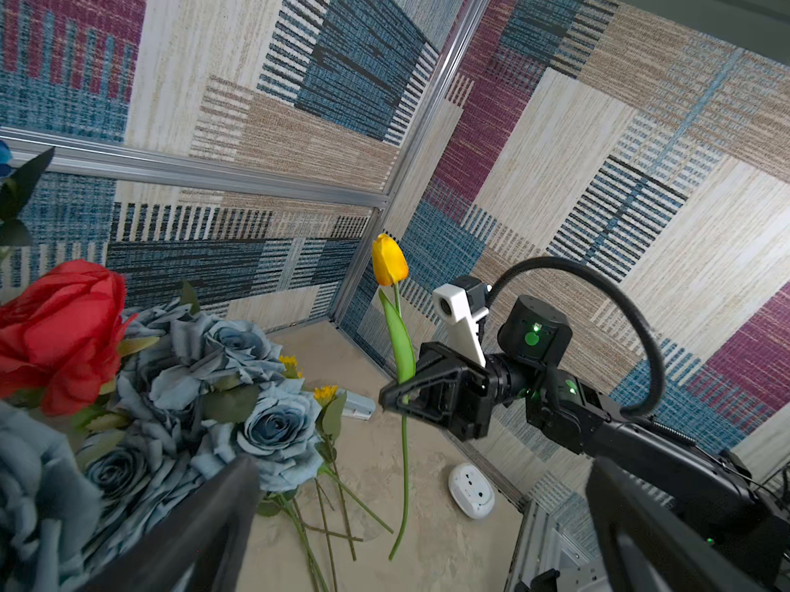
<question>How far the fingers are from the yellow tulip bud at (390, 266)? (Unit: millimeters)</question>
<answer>Roughly 218 mm</answer>
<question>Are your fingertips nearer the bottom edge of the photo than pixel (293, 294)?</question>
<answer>Yes</answer>
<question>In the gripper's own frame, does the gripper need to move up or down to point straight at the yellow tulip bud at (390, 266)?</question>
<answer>Down</answer>
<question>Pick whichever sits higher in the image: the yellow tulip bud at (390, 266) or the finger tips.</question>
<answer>The yellow tulip bud at (390, 266)</answer>
